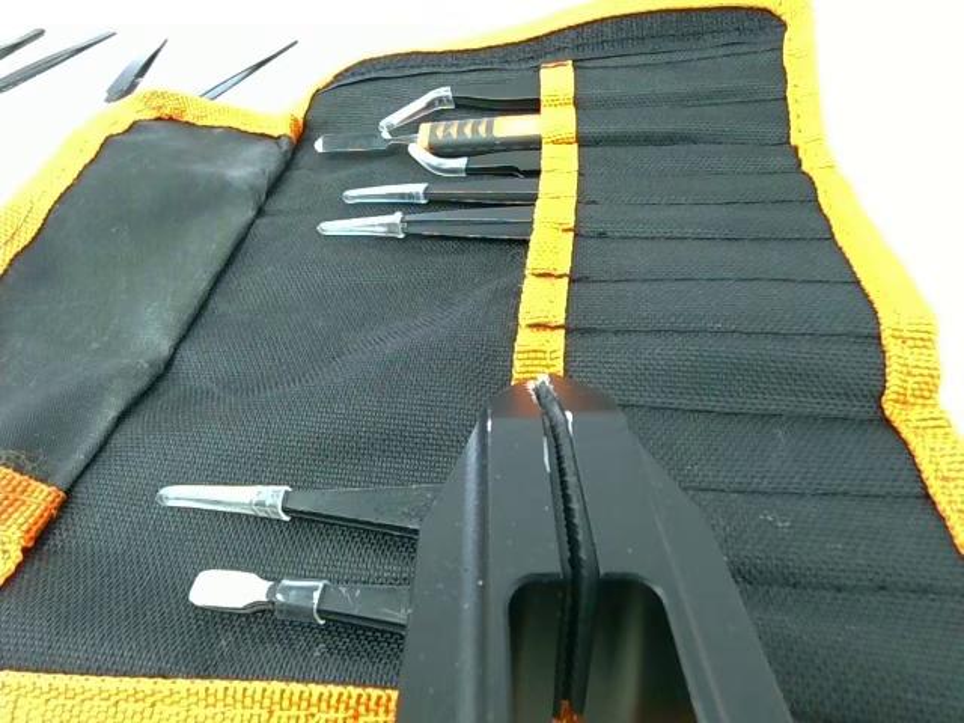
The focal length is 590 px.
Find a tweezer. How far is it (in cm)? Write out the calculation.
Pixel: (493, 189)
Endpoints: (347, 190), (536, 190)
Size in pixels = 536 − 347 = 189 px
Physical size ≈ 5.4 cm
Depth = focal length × physical size ÷ size in pixels = 590 × 5.4 ÷ 189 = 16.9 cm
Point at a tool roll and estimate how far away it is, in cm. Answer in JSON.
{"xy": [192, 339], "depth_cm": 14.0}
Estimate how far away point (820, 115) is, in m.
0.157
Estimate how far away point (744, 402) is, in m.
0.106
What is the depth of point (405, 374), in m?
0.120
